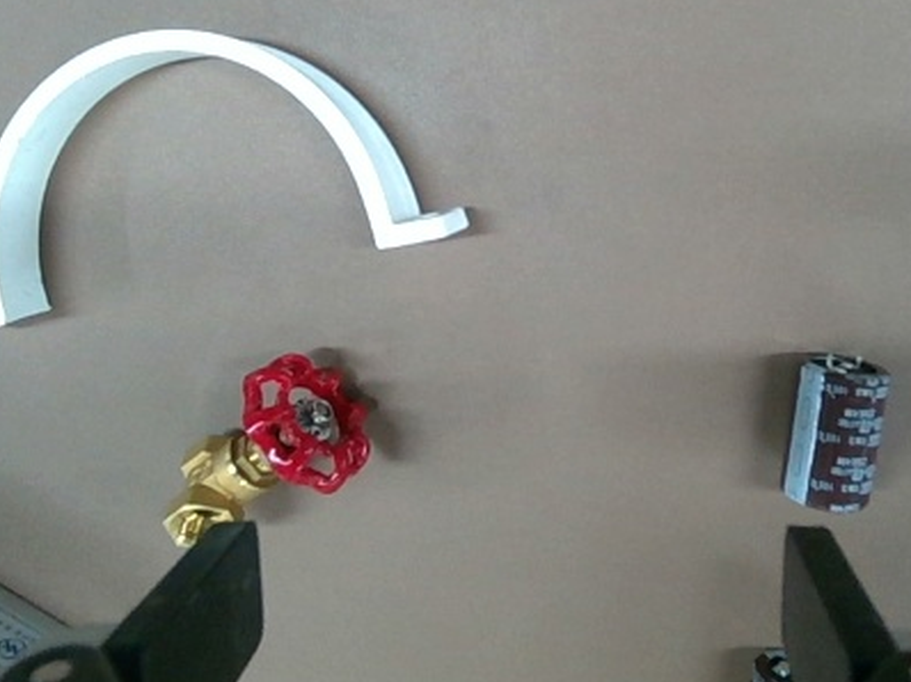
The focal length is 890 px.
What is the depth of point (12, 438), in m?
0.359
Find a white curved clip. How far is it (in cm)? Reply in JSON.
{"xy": [8, 223], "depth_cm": 33.0}
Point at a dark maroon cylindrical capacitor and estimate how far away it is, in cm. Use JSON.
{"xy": [841, 390], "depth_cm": 28.3}
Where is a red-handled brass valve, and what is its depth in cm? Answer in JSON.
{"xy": [303, 435], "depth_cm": 29.7}
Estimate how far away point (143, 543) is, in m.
0.357
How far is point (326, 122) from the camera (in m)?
0.300
